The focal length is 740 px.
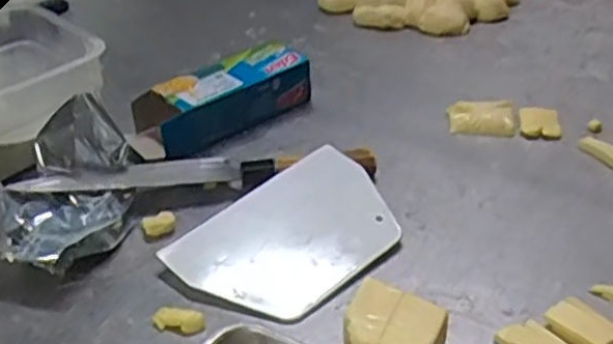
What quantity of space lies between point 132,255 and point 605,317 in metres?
0.37

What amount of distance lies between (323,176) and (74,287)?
225mm

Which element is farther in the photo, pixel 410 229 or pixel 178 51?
pixel 178 51

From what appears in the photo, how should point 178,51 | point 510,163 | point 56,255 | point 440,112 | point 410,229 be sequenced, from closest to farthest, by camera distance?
point 56,255 → point 410,229 → point 510,163 → point 440,112 → point 178,51

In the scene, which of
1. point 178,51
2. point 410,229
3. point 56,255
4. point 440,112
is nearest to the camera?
point 56,255

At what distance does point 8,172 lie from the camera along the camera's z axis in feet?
2.23

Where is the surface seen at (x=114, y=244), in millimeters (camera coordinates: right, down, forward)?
(-160, 60, 616)

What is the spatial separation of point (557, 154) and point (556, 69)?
6.71 inches

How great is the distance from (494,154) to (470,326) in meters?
0.22

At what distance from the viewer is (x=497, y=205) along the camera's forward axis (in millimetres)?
647

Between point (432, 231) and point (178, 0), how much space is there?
0.60 metres

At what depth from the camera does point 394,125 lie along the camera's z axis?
2.491 feet

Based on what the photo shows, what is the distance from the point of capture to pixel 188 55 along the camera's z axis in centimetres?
92.1

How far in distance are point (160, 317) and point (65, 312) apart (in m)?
0.08

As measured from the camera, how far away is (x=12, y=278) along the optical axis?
0.60 m

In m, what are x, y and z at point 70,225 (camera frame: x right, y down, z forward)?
(-0.200, 0.045, 0.628)

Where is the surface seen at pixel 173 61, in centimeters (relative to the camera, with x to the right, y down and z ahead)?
(-16.1, -13.4, 89.9)

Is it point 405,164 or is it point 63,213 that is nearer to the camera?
point 63,213

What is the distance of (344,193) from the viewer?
0.64 metres

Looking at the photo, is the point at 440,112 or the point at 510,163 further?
the point at 440,112

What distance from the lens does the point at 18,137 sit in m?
0.67

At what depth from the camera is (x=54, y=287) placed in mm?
586

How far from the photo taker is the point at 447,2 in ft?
3.08
